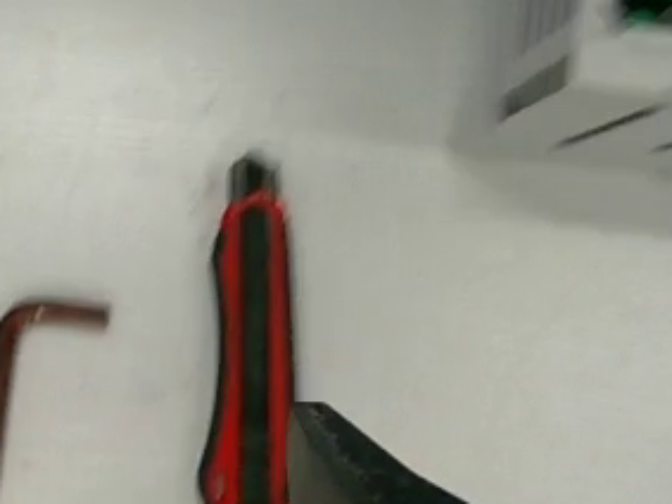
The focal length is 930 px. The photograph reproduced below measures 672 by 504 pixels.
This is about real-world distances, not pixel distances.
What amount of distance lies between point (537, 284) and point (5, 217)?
0.739ft

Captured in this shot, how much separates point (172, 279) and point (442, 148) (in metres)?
0.126

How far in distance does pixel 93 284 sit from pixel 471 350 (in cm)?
16.1

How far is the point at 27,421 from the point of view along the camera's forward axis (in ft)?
1.222

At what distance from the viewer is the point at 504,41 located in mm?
414

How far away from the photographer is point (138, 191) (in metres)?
0.385

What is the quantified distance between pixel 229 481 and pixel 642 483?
175 millimetres

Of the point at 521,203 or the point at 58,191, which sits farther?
the point at 521,203

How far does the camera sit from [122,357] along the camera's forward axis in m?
0.380

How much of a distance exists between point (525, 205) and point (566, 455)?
0.348 ft

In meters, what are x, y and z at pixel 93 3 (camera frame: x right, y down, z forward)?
(-0.102, -0.105, 0.387)

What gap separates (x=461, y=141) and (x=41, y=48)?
0.592 ft

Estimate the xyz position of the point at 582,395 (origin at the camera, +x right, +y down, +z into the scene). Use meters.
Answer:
(0.102, 0.061, 0.410)

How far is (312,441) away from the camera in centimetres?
12.8

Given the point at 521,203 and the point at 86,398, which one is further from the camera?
the point at 521,203

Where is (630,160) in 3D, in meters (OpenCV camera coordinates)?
(0.115, -0.036, 0.398)

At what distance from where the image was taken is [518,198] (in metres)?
0.411

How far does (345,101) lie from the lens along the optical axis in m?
0.401

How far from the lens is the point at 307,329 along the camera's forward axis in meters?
0.394

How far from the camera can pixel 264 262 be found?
1.227 feet
